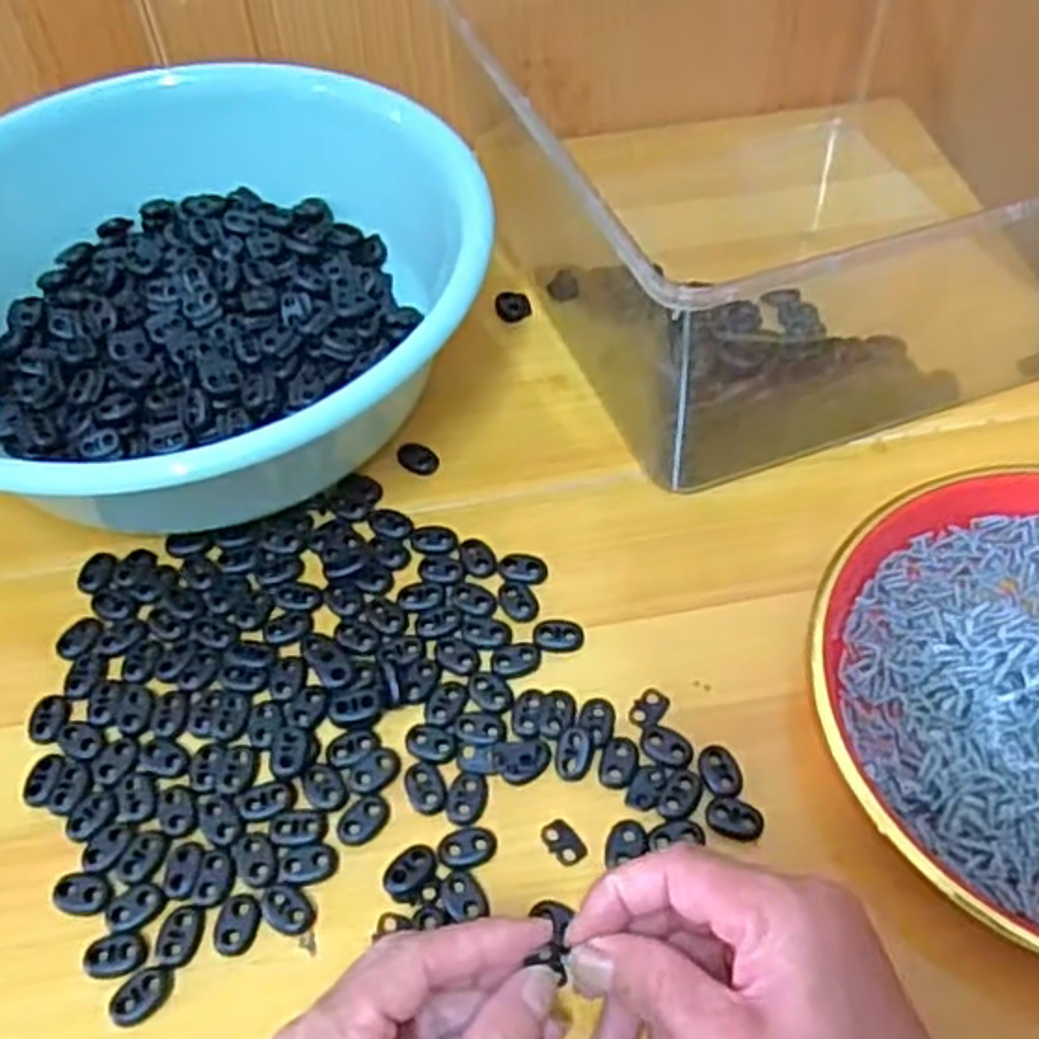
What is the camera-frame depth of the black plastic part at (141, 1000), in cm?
36.6
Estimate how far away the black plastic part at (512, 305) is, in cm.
57.9
